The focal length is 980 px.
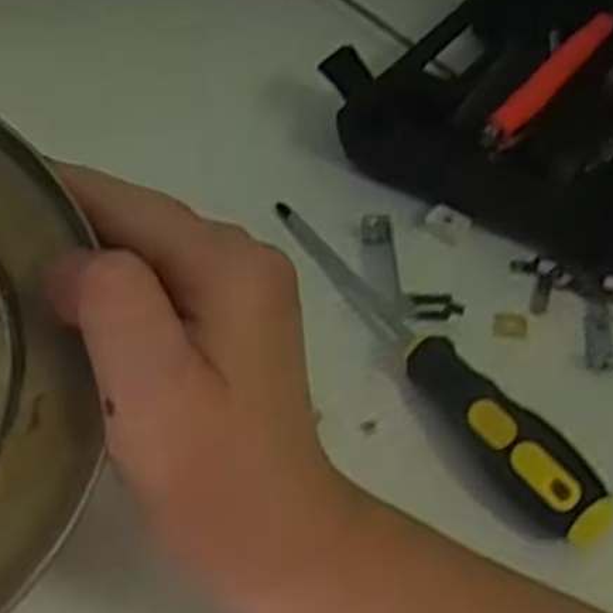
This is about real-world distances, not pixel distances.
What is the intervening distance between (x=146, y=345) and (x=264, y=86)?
0.371 m

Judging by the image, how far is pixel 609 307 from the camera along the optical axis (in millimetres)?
435

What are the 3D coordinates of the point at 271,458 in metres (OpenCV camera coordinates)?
(-0.008, 0.036, 0.233)

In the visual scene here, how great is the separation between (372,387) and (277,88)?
8.57 inches

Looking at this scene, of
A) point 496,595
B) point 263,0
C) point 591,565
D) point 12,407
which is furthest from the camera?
point 263,0

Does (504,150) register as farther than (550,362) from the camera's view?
Yes

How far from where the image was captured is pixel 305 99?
0.545 meters

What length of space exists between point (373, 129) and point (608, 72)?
14.8 centimetres

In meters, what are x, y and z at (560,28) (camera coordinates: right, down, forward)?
(0.147, -0.161, 0.564)

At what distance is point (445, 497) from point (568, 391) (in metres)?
0.081

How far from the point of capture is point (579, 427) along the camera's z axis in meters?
0.412

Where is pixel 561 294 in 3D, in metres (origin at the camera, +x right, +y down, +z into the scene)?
(0.117, -0.006, 0.446)

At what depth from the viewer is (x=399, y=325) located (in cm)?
42.8

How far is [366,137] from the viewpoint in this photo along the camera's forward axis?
0.497 m

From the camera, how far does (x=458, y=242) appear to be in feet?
1.542

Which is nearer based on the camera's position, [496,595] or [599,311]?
[496,595]

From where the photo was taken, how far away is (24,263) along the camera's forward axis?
0.801ft

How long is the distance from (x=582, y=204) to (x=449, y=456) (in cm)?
16.5

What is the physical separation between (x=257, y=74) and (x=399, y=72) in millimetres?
91

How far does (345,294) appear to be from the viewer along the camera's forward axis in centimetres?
44.7

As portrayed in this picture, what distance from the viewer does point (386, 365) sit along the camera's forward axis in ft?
1.368

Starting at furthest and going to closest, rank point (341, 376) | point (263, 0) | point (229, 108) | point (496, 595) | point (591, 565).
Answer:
point (263, 0) → point (229, 108) → point (341, 376) → point (591, 565) → point (496, 595)
